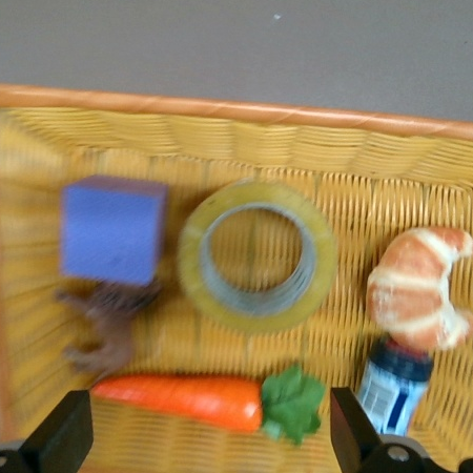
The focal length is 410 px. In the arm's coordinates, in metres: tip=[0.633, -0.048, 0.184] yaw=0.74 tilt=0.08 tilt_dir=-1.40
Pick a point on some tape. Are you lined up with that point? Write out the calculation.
Tape: pixel (258, 256)
Where the gripper would land: (233, 278)
Offset right in the picture ≈ 0.021 m
Offset up in the picture ≈ 0.017 m
Picture right, in the arm's axes = (cos(yaw), sin(yaw)) = (cos(0.74), sin(0.74)) = (0.738, 0.674)
Picture up, in the arm's axes = (-sin(yaw), cos(yaw)) = (-0.674, 0.738)
Move = offset right × picture right + offset up × picture up = 0.021 × (0.738, 0.674) + 0.017 × (-0.674, 0.738) = (0.004, 0.027) m
Target = tip + move = (0.633, -0.048) + (0.004, 0.027) = (0.637, -0.021) m
Distance to move = √(0.004² + 0.027²) = 0.027 m
Lined up (within 0.02 m)? 0.027 ≥ 0.02, so no
